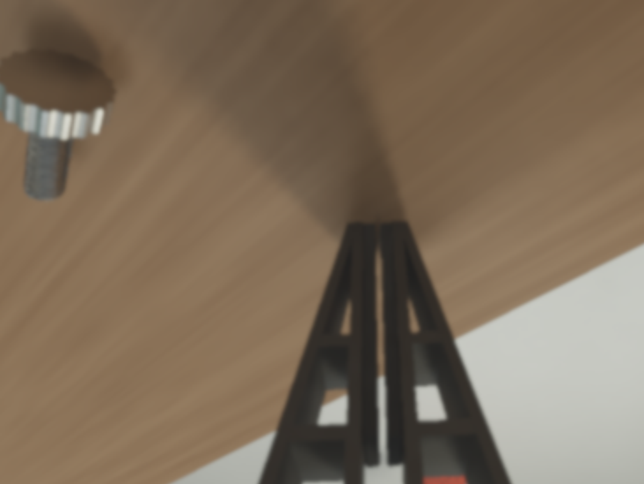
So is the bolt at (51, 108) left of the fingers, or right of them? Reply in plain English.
Left, I think.
